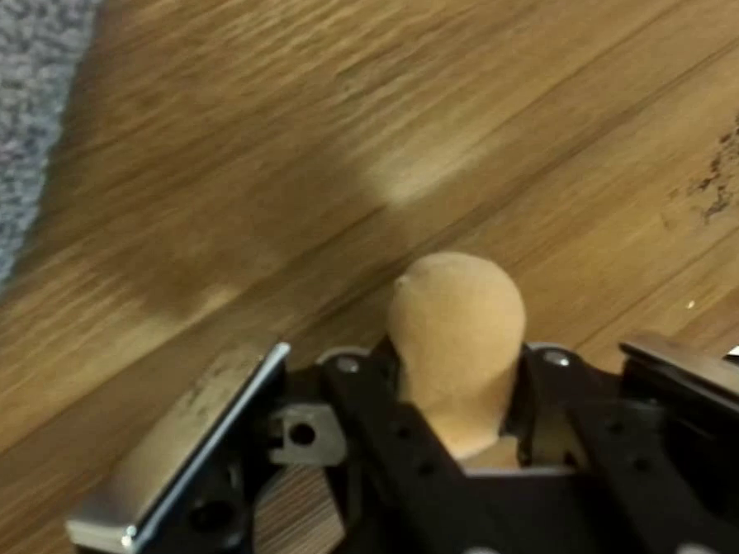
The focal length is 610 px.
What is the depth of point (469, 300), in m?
0.134
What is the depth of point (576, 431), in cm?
9.6
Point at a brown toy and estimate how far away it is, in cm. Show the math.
Location: (459, 315)
Edge pixels: (391, 341), (517, 368)
Size in pixels = √((517 − 391)² + (368 − 341)²) = 129 px
Real size ≈ 2.8 cm
Depth = focal length × real size ÷ size in pixels = 610 × 2.8 ÷ 129 = 13.2 cm
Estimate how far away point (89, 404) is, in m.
0.150
